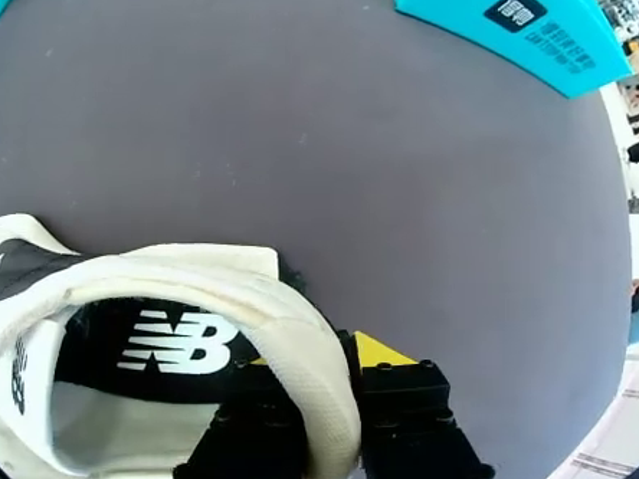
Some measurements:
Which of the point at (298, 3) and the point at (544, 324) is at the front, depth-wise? point at (298, 3)
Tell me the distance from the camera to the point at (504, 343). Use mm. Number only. 231
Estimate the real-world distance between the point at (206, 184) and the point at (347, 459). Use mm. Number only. 151
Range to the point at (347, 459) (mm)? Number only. 72
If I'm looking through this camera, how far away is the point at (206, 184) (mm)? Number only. 163
